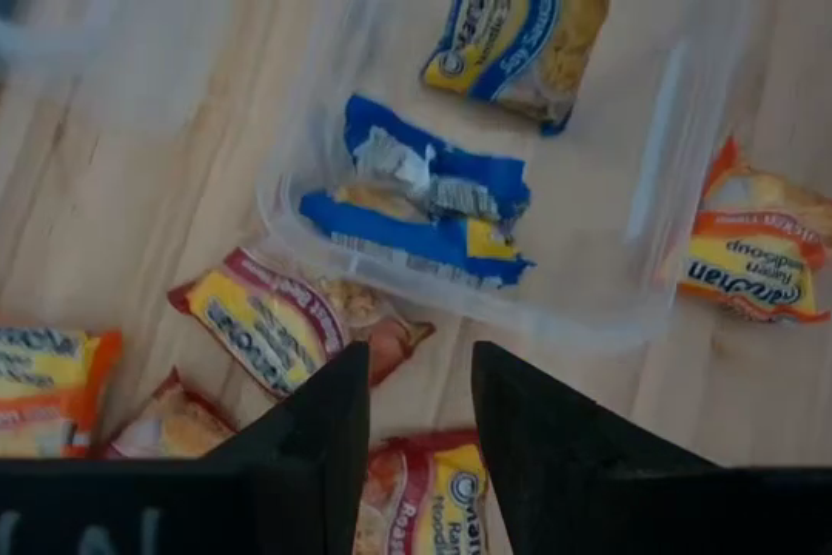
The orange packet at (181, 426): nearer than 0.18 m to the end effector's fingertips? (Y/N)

N

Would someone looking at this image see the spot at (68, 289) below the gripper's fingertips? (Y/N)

N

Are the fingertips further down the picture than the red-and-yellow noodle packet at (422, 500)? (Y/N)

N

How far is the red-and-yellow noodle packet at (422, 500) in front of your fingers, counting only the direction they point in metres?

0.146 m

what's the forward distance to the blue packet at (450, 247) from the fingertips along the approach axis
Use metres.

0.127 m

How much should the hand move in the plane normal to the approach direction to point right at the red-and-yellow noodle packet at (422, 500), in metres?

0.013 m to the right; 0.175 m down

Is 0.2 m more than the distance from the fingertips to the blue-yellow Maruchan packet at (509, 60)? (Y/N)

N

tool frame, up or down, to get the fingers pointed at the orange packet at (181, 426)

Down

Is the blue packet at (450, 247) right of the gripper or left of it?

Right

